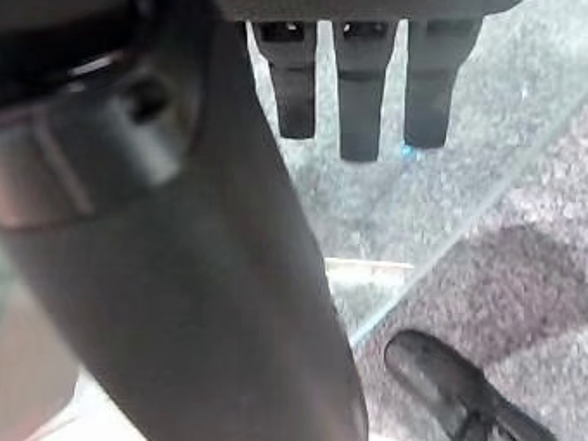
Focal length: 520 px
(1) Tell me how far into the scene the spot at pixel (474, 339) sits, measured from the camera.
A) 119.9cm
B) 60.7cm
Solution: B
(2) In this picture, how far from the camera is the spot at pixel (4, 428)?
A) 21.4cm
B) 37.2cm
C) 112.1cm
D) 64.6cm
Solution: B
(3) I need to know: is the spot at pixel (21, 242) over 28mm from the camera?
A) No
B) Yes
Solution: B
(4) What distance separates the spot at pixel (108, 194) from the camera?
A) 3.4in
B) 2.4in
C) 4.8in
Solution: B
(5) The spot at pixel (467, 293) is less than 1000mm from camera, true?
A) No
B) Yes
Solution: B
